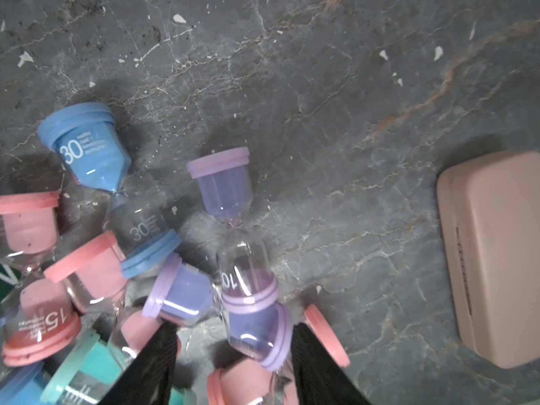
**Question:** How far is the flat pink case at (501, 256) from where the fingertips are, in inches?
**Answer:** 8.6

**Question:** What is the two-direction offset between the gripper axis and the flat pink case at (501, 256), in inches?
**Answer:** right: 8.0; down: 1.0

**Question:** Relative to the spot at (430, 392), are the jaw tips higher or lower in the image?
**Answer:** higher

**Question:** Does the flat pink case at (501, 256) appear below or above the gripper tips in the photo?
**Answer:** above

